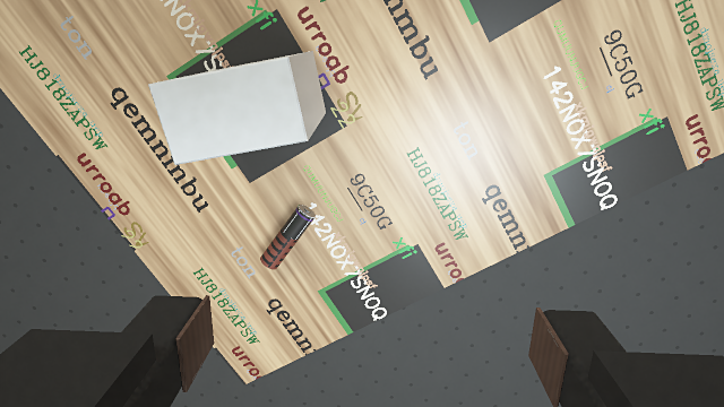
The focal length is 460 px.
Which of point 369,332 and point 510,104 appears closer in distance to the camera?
point 510,104

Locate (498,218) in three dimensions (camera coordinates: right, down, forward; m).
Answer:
(0.096, 0.011, 0.325)

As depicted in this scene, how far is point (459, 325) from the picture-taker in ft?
1.168

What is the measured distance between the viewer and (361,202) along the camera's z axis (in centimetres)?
32.4

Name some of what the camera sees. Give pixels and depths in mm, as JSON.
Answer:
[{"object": "box", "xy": [240, 107], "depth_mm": 215}, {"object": "battery", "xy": [287, 236], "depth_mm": 319}]

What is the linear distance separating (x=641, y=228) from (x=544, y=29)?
0.156m

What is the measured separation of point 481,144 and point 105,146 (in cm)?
25.3

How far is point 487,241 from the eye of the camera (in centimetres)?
33.1

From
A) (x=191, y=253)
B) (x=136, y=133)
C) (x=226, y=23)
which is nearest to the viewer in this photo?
(x=226, y=23)

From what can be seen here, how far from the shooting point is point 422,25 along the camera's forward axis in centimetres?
28.4

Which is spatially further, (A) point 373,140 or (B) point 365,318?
(B) point 365,318

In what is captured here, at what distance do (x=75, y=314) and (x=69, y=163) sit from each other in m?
0.124

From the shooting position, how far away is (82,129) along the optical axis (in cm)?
31.1

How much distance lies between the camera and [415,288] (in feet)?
1.135

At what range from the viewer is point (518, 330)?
356 mm

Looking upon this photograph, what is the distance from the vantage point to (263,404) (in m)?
0.387

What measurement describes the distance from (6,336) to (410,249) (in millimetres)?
329

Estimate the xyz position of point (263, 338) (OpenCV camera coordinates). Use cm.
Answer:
(-7.8, 10.6, 36.5)
